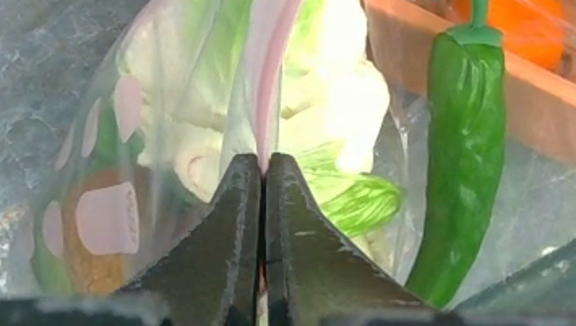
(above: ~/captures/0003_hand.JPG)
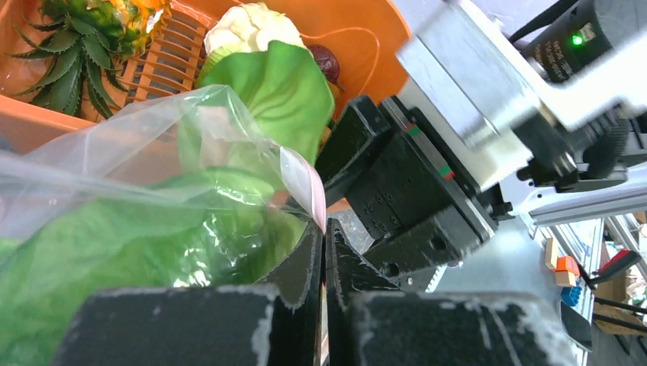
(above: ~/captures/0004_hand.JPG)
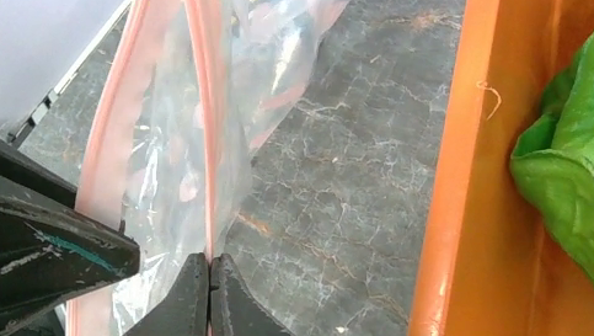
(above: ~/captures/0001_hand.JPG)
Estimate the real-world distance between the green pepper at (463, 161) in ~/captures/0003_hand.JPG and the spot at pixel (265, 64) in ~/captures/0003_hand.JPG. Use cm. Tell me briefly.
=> It's about 11.6 cm.
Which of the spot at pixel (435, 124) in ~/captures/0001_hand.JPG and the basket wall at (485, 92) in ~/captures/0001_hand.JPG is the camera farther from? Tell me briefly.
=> the spot at pixel (435, 124) in ~/captures/0001_hand.JPG
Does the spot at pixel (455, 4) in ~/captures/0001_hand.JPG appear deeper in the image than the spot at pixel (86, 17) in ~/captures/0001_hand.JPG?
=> Nope
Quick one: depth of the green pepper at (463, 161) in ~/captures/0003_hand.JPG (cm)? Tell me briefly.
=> 24.9 cm or so.
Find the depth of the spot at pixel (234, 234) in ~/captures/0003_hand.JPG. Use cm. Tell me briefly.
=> The depth is 10.2 cm.
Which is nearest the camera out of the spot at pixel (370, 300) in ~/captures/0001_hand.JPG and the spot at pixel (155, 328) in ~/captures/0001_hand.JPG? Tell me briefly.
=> The spot at pixel (155, 328) in ~/captures/0001_hand.JPG is closer.
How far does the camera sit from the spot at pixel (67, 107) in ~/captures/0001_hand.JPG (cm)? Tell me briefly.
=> Its depth is about 49.9 cm.
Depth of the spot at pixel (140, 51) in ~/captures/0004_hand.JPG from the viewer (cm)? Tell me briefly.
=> It's about 32.1 cm away.
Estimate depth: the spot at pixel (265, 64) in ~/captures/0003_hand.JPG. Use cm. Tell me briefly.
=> About 15.5 cm.
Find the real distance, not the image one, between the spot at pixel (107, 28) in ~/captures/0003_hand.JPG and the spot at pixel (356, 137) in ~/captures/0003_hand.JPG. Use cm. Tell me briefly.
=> Somewhere around 22.8 cm.
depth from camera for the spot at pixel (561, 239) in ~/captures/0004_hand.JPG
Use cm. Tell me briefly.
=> Estimated at 84.4 cm.
